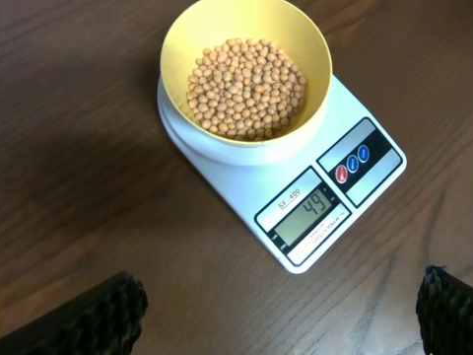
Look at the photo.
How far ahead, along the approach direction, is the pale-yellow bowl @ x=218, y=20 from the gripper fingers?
0.205 metres

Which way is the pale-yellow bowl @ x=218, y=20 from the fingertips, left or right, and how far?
left by 0.050 metres

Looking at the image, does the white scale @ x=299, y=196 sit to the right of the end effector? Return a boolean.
true

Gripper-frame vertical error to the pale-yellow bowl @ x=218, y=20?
up by 0.073 metres

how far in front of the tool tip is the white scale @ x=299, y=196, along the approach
0.164 metres

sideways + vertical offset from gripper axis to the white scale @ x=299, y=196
right by 0.014 metres, down by 0.060 metres

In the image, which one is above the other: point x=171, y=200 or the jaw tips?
point x=171, y=200

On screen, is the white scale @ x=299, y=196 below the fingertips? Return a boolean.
false

